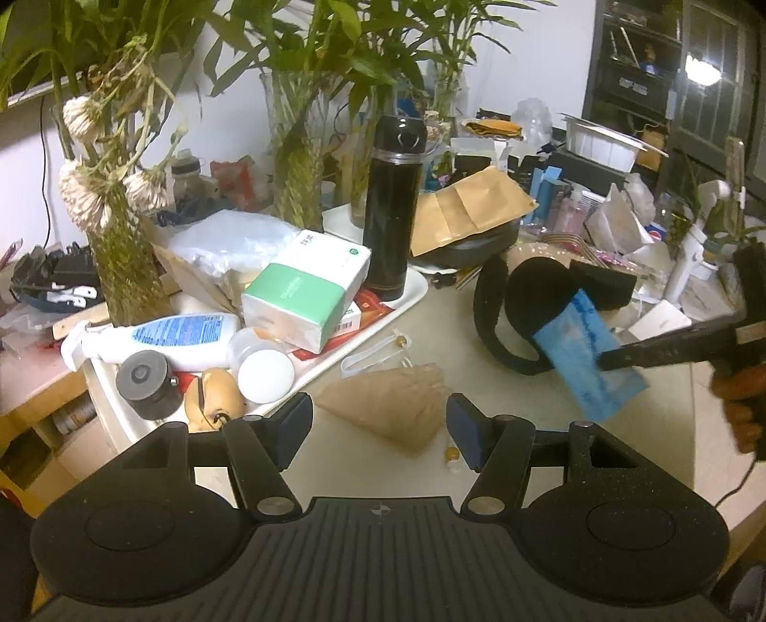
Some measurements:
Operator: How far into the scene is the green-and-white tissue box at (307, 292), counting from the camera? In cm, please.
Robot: ~34.3 centimetres
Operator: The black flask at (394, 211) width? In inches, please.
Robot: ~2.5 inches
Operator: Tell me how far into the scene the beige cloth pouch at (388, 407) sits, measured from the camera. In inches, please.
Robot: ~12.8 inches
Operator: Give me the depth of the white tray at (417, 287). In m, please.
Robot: ~0.504 metres
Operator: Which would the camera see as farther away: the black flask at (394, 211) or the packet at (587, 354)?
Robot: The black flask
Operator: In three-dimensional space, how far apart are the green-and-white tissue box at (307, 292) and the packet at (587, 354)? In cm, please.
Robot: ~28.8 centimetres
